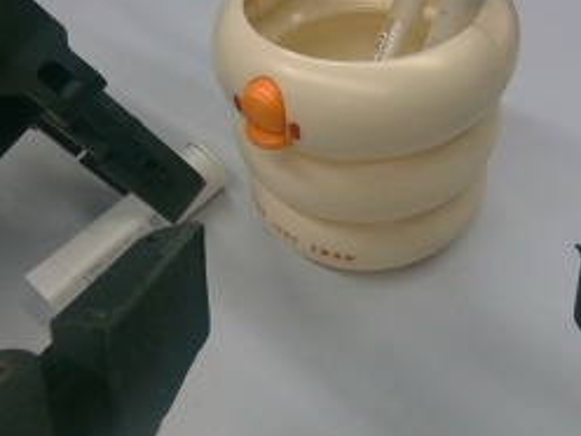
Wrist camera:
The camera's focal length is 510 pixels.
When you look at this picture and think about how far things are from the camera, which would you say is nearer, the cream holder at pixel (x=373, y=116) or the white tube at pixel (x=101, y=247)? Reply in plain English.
The nearer one is the cream holder.
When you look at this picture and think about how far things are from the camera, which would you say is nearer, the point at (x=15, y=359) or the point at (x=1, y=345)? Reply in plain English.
The nearer one is the point at (x=15, y=359).
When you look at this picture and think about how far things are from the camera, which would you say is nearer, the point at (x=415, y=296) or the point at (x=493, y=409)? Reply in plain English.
The nearer one is the point at (x=493, y=409).
